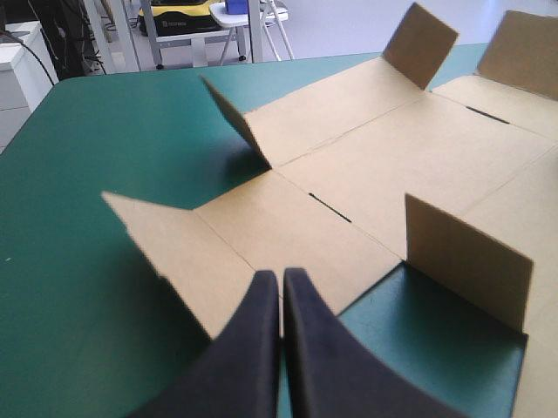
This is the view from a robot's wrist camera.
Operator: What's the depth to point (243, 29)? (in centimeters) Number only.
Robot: 258.6
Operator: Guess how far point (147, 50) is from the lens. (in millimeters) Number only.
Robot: 2899
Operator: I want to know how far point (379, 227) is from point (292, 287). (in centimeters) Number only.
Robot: 30.7
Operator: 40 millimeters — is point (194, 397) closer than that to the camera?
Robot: no
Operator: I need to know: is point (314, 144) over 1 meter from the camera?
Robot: no
